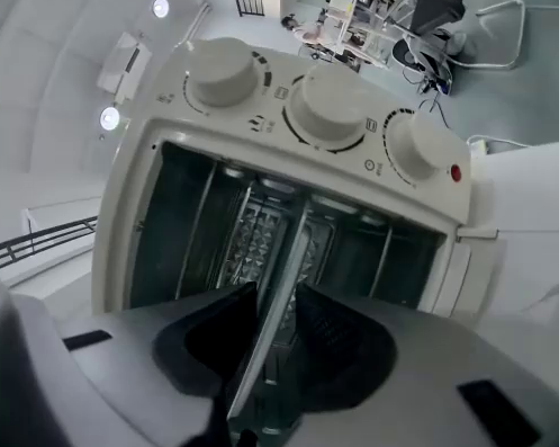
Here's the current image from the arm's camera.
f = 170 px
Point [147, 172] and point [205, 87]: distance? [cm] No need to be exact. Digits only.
6

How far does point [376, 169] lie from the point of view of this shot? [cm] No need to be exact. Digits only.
9

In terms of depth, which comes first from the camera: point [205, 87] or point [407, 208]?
point [205, 87]

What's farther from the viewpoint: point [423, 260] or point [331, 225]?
point [331, 225]

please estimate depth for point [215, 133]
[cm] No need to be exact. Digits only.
8

